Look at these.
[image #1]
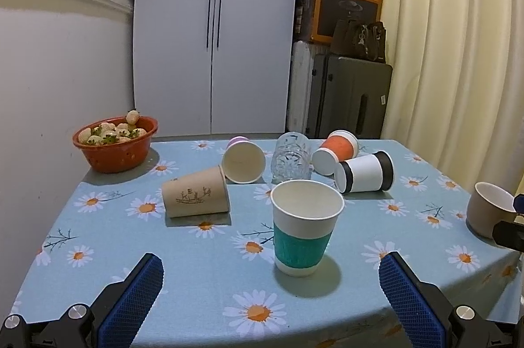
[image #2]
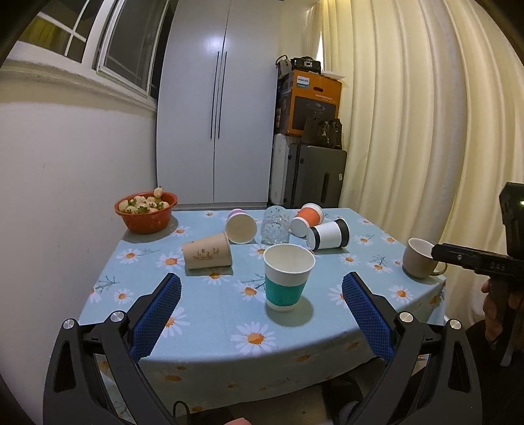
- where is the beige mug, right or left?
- Right
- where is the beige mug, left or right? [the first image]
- Right
